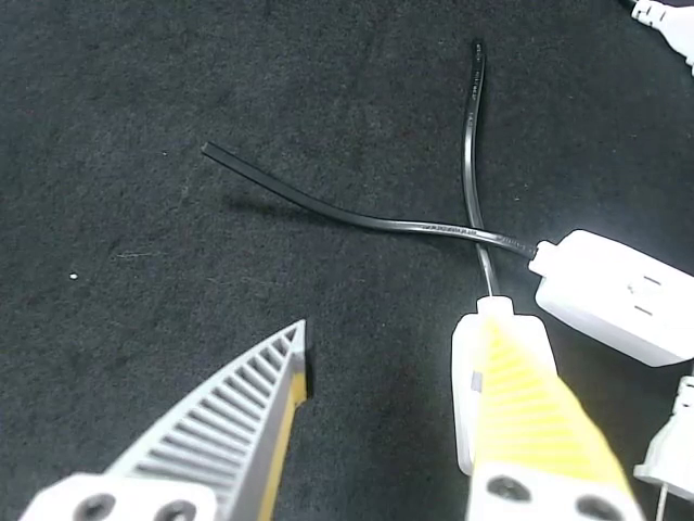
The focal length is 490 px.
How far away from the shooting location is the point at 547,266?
0.171 m

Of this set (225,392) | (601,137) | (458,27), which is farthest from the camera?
(458,27)

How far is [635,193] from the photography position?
0.200 m

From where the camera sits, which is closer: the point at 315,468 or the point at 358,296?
the point at 315,468

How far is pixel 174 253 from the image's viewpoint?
0.616 ft

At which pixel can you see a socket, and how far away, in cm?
[622, 299], 16.3 cm

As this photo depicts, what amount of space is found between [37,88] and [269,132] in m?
0.104

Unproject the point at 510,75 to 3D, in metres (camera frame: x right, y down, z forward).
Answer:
(0.078, -0.079, 0.220)

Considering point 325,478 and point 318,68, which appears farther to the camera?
point 318,68

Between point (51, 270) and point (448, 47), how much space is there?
191mm

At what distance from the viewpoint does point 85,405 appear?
0.168 m

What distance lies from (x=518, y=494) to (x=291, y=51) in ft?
0.658

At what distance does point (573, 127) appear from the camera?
0.211 meters

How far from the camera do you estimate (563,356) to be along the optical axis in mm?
176

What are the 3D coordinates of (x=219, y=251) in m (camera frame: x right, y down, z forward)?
(-0.044, -0.001, 0.188)

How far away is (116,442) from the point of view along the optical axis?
164mm

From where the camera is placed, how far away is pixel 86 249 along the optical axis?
0.188 meters

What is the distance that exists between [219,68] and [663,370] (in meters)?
0.212
